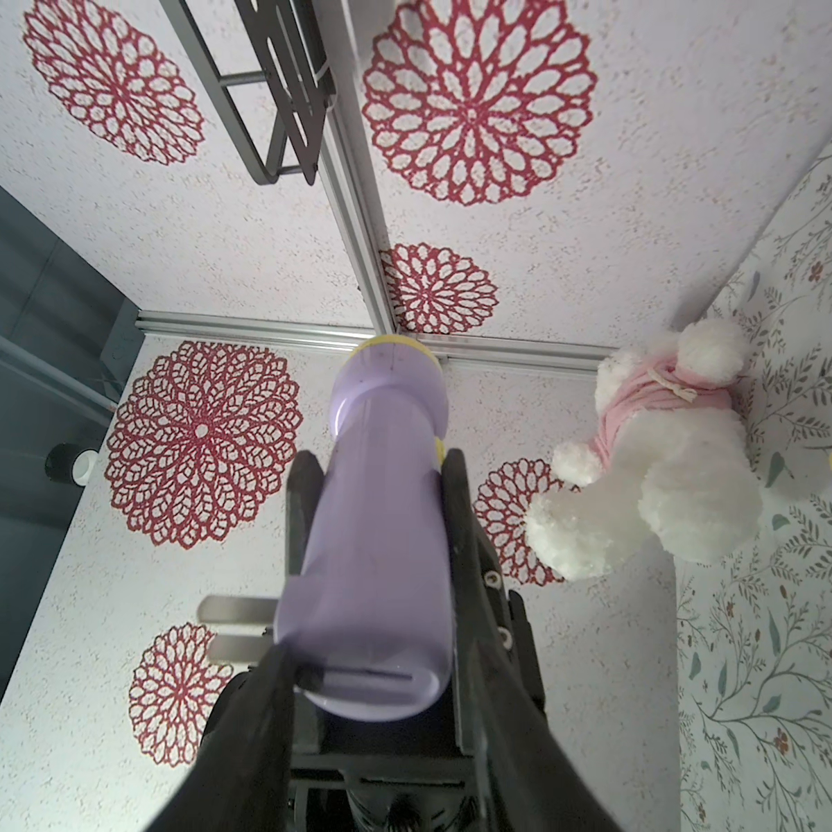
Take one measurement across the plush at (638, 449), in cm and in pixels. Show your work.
Actual size ≈ 18.6 cm
Edge pixels: (552, 457), (744, 440)
Size in the image = √((744 - 552)² + (457 - 440)²) = 193 px
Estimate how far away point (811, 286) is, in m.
0.353
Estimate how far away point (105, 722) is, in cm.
68.7
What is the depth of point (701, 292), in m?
0.568
